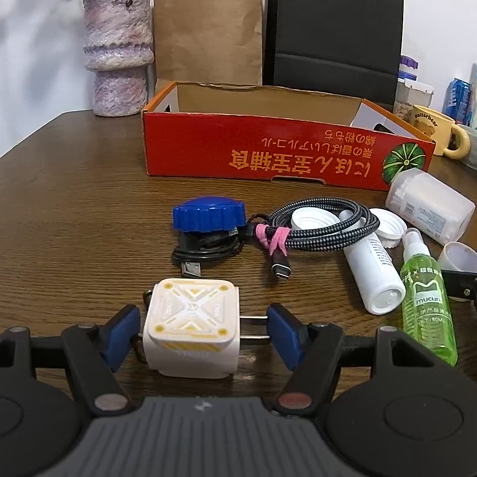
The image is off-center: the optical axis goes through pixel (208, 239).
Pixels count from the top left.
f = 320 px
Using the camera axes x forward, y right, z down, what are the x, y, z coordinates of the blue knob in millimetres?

[212, 0, -12]

